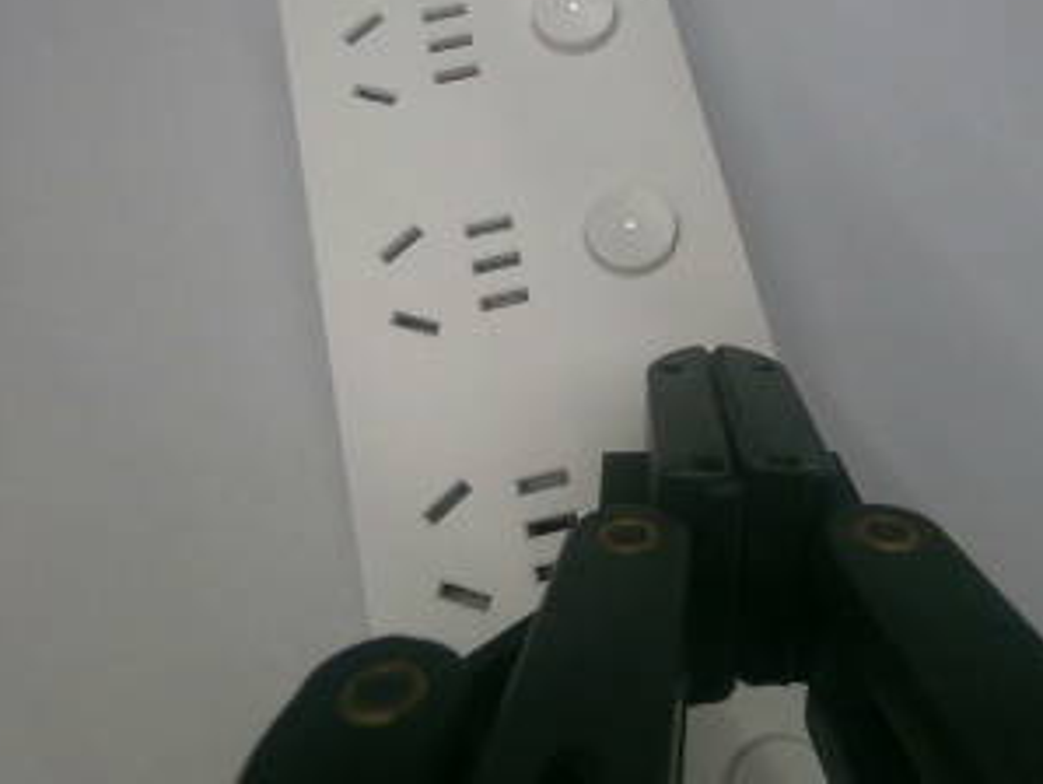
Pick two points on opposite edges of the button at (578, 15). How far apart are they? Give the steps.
Actual span ≈ 1.4 cm
Edges: (533, 15), (614, 15)
Apparent span = 614 - 533 = 81 px
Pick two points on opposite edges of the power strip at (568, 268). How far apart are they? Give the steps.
Actual span ≈ 6.6 cm
Edges: (322, 305), (741, 243)
Apparent span = √((741 - 322)² + (305 - 243)²) = 424 px
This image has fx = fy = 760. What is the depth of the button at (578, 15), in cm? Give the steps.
Distance = focal length × actual span / apparent span = 760 × 1.4 / 81 = 13.1 cm
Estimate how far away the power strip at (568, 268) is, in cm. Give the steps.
Distance = focal length × actual span / apparent span = 760 × 6.6 / 424 = 11.8 cm
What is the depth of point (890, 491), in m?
0.139
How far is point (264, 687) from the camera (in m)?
0.132
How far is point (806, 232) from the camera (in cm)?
15.2
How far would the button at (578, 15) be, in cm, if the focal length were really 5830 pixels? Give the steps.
Distance = focal length × actual span / apparent span = 5830 × 1.4 / 81 = 100.8 cm
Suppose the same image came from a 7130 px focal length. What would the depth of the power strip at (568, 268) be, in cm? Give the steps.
Distance = focal length × actual span / apparent span = 7130 × 6.6 / 424 = 111.0 cm
